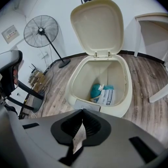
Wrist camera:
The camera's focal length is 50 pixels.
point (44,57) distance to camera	143.3 cm
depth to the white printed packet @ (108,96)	37.0 cm
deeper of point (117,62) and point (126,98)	point (117,62)
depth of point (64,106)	60.7 cm
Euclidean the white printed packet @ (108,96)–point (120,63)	27.2 cm
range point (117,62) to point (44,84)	154.6 cm
